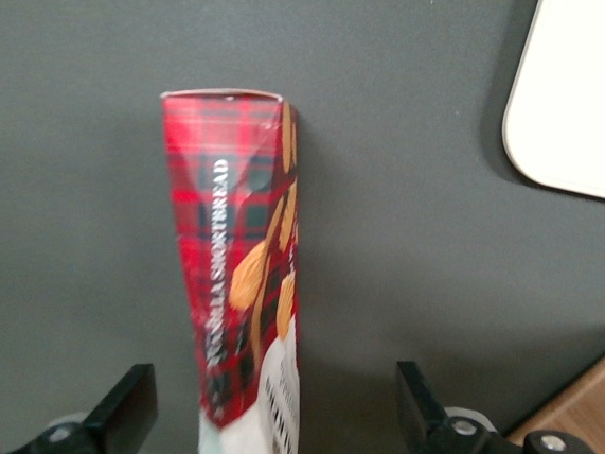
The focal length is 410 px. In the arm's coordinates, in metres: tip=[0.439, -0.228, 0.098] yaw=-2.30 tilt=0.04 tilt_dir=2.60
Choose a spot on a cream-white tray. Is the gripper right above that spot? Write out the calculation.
Cream-white tray: at (587, 90)
Where the gripper would land: (275, 341)
Error right in the picture ~ 0.174 m
Error up in the picture ~ 0.113 m
Picture right, in the arm's axes = (cos(yaw), sin(yaw)) = (cos(-2.30), sin(-2.30)) = (-0.666, -0.746)
Picture up, in the arm's axes = (-sin(yaw), cos(yaw)) = (0.746, -0.666)
Move = error right * picture right + error up * picture up = 0.174 * (-0.666, -0.746) + 0.113 * (0.746, -0.666) = (-0.032, -0.205) m
New position = tip + move = (0.439, -0.228) + (-0.032, -0.205) = (0.407, -0.433) m
Distance to move = sqrt((-0.032)**2 + (-0.205)**2) = 0.207 m
Lined up (within 0.02 m)? 0.207 >= 0.02, so no
